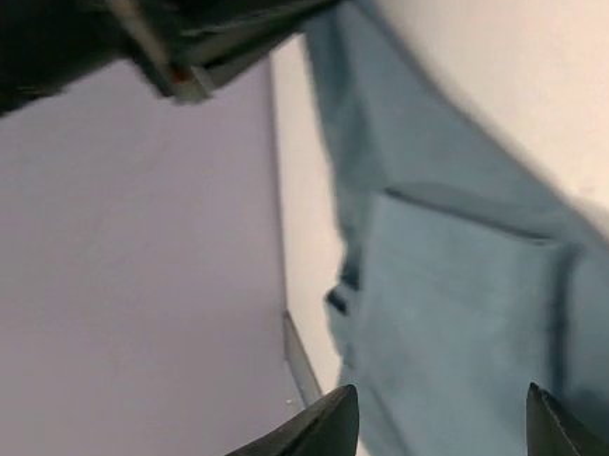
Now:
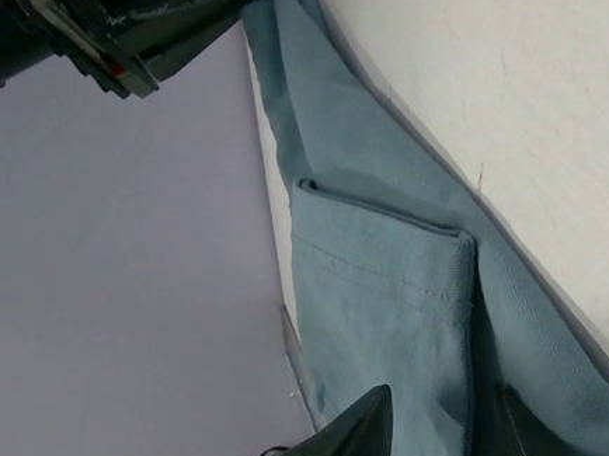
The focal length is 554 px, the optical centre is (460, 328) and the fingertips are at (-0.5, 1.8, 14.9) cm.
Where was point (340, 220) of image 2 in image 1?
[426, 229]
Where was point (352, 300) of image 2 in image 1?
[432, 304]
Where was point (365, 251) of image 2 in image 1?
[450, 258]
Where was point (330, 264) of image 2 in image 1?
[411, 269]
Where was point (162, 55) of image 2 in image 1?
[221, 66]
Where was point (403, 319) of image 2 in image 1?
[490, 321]
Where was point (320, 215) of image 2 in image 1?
[405, 223]
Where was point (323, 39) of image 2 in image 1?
[395, 57]
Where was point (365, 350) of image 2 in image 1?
[435, 352]
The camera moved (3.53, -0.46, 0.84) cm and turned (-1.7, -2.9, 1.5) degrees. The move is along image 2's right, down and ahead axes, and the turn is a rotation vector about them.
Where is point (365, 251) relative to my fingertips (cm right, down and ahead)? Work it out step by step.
Same point in image 1: (450, 258)
Lens distortion: small
Corrected for the turn = (450, 258) rotated by (1.7, 2.9, -1.5) degrees = (476, 241)
Disparity in x = 476 − 365 = 111 px
Pixels from centre = 476 − 460 = 16 px
Depth = (focal length × move right − pixels from centre × move ahead) ÷ disparity = (554 × 3.53 − 16 × 0.84) ÷ 111 = (1955.62 − 13.44) ÷ 111 = 1942.18 ÷ 111 = 17.5 cm
Right of the camera = (x − centre x) × depth ÷ focal length = (365 − 460) × 17.5 ÷ 554 = -3.0 cm
Down from the camera = (y − centre y) × depth ÷ focal length = (251 − 328) × 17.5 ÷ 554 = -2.4 cm
Offset = (right, down, depth) − fingertips = (-3.0, -2.4, 17.5) − (-0.5, 1.8, 14.9) = (-2.5, -4.2, 2.6) cm
Between the fingers? no
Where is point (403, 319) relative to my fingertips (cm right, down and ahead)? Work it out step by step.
Same point in image 1: (490, 321)
Lens distortion: small
Corrected for the turn = (490, 321) rotated by (1.7, 2.9, -1.5) degrees = (518, 303)
Disparity in x = 518 − 403 = 115 px
Pixels from centre = 518 − 460 = 58 px
Depth = (focal length × move right − pixels from centre × move ahead) ÷ disparity = (554 × 3.53 − 58 × 0.84) ÷ 115 = (1955.62 − 48.72) ÷ 115 = 1906.9 ÷ 115 = 16.6 cm
Right of the camera = (x − centre x) × depth ÷ focal length = (403 − 460) × 16.6 ÷ 554 = -1.7 cm
Down from the camera = (y − centre y) × depth ÷ focal length = (319 − 328) × 16.6 ÷ 554 = -0.3 cm
Offset = (right, down, depth) − fingertips = (-1.7, -0.3, 16.6) − (-0.5, 1.8, 14.9) = (-1.2, -2.1, 1.7) cm
Between the fingers? no
